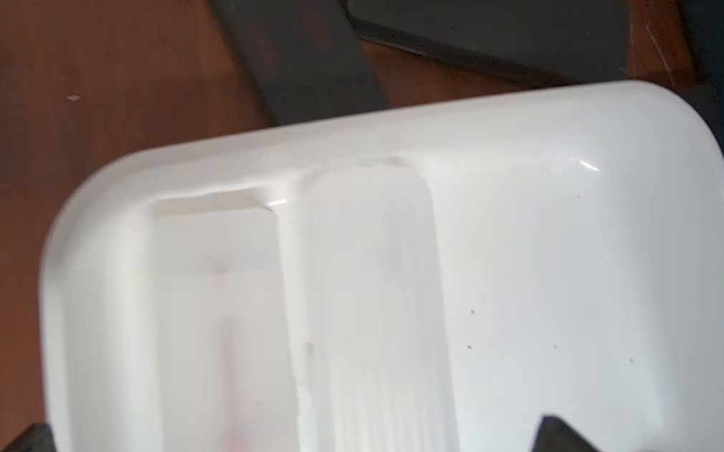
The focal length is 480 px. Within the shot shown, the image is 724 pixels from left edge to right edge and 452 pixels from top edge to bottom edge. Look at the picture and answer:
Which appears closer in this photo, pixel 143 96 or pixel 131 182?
pixel 131 182

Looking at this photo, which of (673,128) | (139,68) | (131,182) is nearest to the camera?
(131,182)

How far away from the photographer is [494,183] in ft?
1.068

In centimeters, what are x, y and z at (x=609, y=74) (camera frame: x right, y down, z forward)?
(16.3, -9.7, 33.8)

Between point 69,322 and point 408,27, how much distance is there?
0.786 feet

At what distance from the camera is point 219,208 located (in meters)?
0.259

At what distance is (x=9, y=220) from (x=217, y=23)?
162 millimetres

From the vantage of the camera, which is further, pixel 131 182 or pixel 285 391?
pixel 285 391

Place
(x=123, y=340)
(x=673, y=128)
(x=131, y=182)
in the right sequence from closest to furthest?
(x=131, y=182) → (x=123, y=340) → (x=673, y=128)

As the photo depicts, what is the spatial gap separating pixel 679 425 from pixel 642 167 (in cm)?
15.3

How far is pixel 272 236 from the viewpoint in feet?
0.883

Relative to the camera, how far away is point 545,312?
332mm

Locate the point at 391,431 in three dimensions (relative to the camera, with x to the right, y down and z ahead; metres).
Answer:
(0.013, 0.106, 0.292)

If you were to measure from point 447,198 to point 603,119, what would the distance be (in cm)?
11.6

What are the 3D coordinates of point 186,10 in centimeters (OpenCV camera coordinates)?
(-11.1, -12.8, 28.0)

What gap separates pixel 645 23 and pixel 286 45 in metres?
0.276

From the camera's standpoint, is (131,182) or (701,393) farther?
(701,393)

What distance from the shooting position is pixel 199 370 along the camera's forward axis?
252mm

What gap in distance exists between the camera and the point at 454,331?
0.312 m

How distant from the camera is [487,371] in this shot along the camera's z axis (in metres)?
0.318

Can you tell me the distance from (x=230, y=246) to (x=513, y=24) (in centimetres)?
22.4

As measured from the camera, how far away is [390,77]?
0.312 metres

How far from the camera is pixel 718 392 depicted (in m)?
0.327
